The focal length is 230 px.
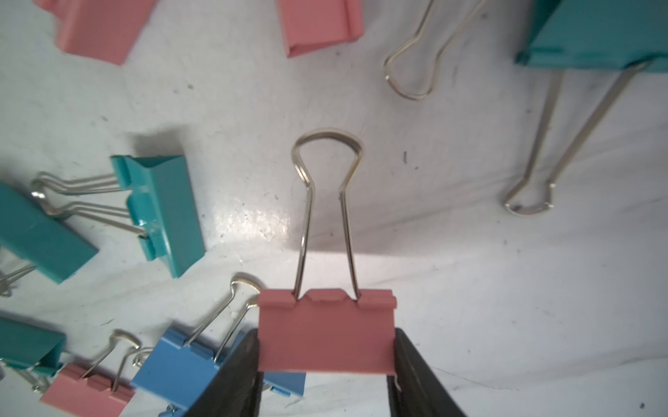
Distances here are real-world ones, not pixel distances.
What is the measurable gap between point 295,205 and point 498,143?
8.7 centimetres

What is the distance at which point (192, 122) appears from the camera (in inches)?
3.73

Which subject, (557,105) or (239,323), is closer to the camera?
(557,105)

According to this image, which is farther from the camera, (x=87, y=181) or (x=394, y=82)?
(x=87, y=181)

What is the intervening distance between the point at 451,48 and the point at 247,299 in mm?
143

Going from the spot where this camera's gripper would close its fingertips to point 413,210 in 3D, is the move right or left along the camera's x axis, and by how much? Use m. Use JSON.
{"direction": "right", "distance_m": 0.039}

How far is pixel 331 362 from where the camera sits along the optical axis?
81 mm

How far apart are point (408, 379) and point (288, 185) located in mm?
79

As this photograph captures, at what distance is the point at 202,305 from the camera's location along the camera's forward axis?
0.450 feet

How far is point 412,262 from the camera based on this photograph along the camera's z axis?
11.8 centimetres

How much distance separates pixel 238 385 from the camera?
0.07m

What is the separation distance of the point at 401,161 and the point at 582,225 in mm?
89

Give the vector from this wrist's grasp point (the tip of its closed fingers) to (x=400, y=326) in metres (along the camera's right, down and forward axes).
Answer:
(0.044, 0.014, 0.041)

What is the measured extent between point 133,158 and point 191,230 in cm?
3.6

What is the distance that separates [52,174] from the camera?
0.350ft

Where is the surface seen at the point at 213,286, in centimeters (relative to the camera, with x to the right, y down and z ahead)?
(-6.2, 4.1, 13.1)

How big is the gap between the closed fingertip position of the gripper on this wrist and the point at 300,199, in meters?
0.06

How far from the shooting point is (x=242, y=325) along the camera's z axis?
143 mm

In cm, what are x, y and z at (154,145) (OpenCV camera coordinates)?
(-7.2, -2.5, 9.9)

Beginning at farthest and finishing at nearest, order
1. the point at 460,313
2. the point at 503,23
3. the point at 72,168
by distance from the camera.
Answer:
1. the point at 460,313
2. the point at 72,168
3. the point at 503,23

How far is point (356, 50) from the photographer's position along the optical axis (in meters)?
0.08

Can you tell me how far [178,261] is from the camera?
10.8 cm

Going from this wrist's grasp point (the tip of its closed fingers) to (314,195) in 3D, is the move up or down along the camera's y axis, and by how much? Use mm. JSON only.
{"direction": "up", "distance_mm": 56}

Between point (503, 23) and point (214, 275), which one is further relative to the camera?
point (214, 275)

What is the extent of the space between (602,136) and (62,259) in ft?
0.80

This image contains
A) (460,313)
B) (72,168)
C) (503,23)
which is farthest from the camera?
(460,313)

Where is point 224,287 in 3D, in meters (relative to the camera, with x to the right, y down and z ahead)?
(-0.056, 0.041, 0.131)
